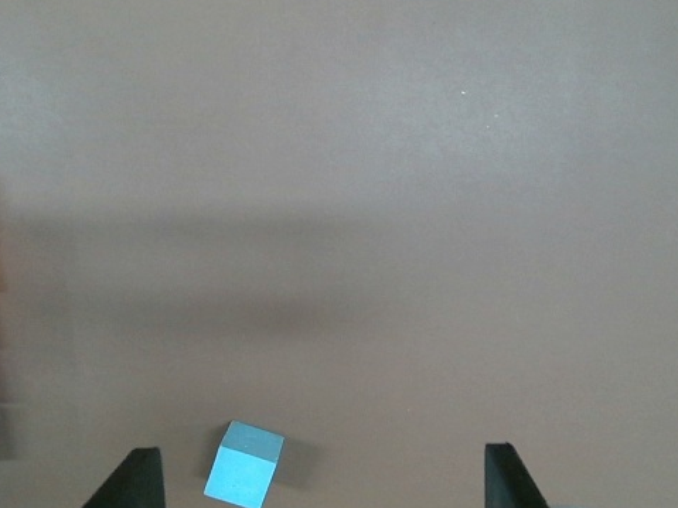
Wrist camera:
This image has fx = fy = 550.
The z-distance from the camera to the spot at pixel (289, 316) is 0.594m.
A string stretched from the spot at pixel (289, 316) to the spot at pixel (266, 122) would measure 0.205m.
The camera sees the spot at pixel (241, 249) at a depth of 0.585m.
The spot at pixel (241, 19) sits 0.547m from the camera.
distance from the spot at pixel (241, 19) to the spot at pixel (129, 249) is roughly 0.265m
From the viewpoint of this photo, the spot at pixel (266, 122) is 0.562m away.
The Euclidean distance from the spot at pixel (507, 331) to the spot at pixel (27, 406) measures 0.541m.
